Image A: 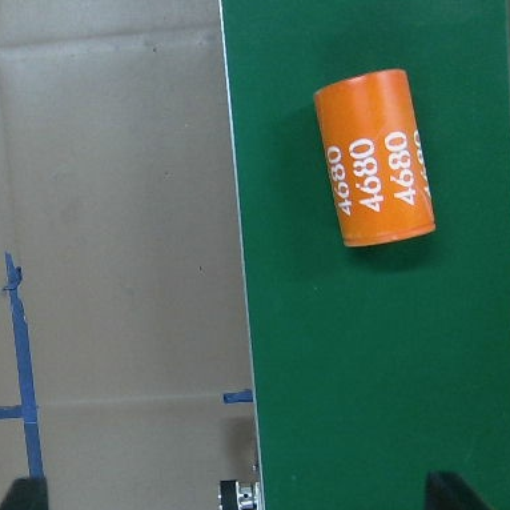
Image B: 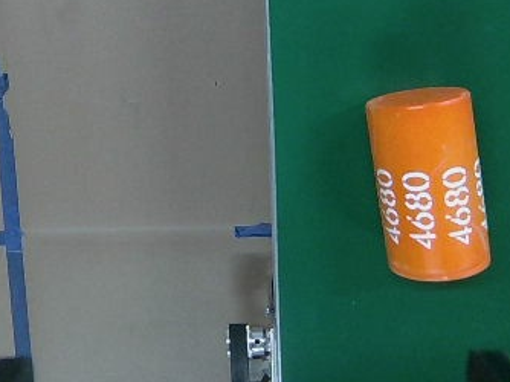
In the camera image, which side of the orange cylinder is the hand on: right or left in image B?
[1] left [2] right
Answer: [1] left
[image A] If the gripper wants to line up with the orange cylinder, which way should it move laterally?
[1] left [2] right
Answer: [2] right
